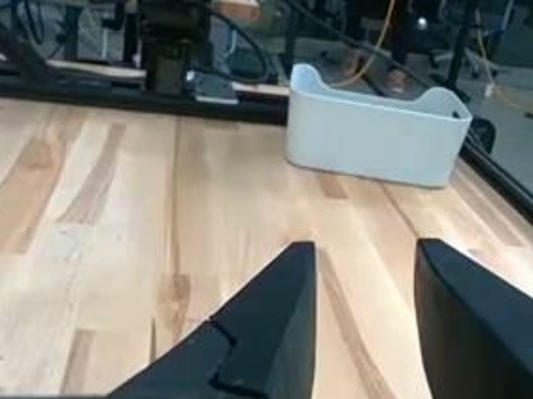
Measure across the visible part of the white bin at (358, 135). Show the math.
True span ≈ 18.3 cm
Opposite edges: (289, 113), (462, 143)
Span in pixels = √((462 - 289)² + (143 - 113)²) = 176 px
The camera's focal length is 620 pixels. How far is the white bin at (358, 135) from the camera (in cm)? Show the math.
Distance from the camera = focal length × true span / span in pixels = 620 × 18.3 / 176 = 64.5 cm
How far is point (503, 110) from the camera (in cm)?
472.8
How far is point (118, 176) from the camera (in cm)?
55.6
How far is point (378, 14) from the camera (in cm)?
466.3
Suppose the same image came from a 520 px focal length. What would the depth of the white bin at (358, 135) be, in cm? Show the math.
Distance from the camera = focal length × true span / span in pixels = 520 × 18.3 / 176 = 54.1 cm
